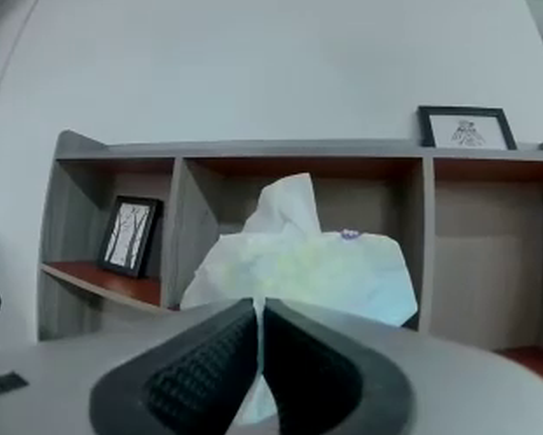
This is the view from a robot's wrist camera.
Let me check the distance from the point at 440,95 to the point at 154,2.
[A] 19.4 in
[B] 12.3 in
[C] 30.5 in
C
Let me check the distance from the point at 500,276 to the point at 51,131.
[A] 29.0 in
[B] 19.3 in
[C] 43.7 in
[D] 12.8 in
C
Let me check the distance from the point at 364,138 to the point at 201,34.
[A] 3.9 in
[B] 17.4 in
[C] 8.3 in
B
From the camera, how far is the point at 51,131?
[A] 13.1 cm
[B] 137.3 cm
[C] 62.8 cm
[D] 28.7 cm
C
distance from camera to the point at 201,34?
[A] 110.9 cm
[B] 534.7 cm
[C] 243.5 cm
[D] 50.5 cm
D
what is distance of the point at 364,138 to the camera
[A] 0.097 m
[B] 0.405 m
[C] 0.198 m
B
